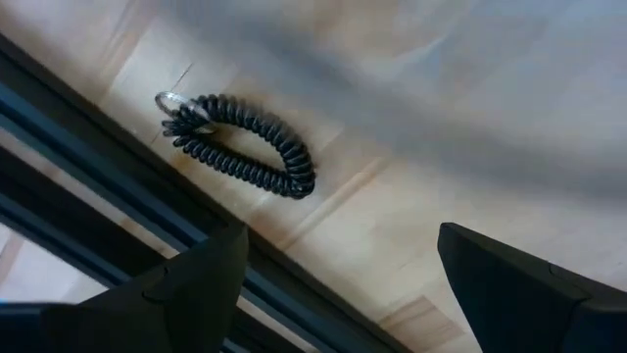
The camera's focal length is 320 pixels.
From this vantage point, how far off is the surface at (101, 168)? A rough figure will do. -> 13 cm
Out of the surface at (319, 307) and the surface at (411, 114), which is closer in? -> the surface at (411, 114)
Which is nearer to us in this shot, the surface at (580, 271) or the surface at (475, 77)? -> the surface at (475, 77)
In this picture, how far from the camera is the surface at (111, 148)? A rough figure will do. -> 13 cm
